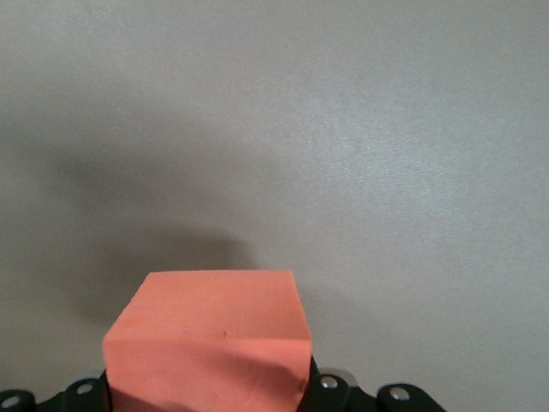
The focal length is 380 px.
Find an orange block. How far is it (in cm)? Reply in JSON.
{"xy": [208, 349], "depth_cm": 10.7}
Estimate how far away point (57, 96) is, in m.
0.206
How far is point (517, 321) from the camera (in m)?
0.218
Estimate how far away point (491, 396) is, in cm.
22.6
